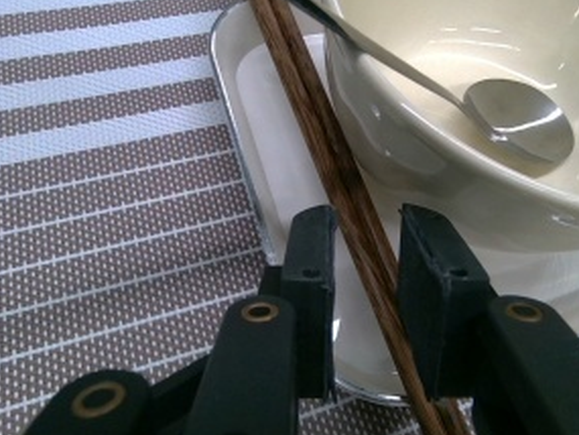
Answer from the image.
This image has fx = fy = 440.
Seen from the camera, the small square white plate at (267, 104) lies at a depth of 16.5 cm.
The photo places the metal spoon at (519, 120) at a depth of 14.9 cm.
Pixel (157, 255) appears at a camera distance of 13.9 cm.
